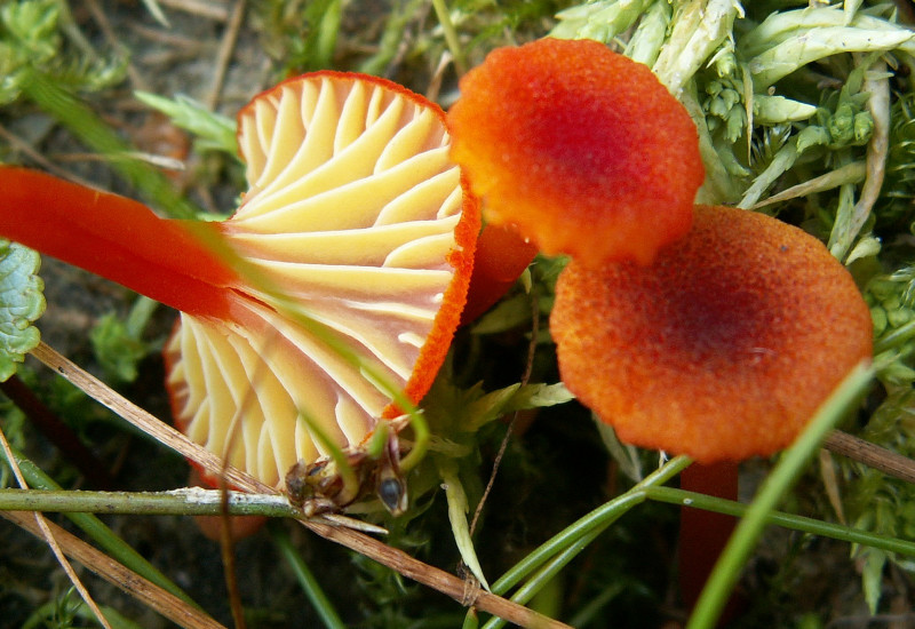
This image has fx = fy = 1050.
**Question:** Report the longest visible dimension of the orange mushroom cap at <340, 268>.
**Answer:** 2.5 cm

